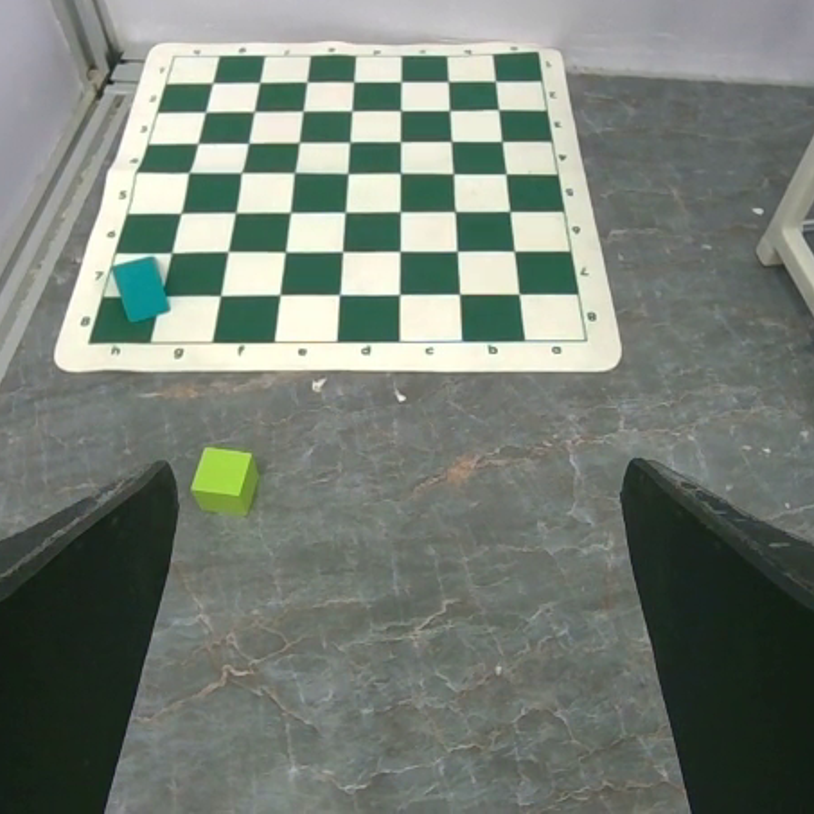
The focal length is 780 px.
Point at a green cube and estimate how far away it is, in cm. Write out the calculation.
Location: (225, 482)
Opposite edges: (218, 513), (231, 450)
Size in the image = sqrt((231 - 218)^2 + (513 - 450)^2) = 64 px
Actual size: about 3.3 cm
Depth = focal length * actual size / size in the image = 780 * 3.3 / 64 = 40.2 cm
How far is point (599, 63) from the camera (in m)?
0.63
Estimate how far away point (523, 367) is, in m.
0.45
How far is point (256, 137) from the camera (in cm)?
56.9
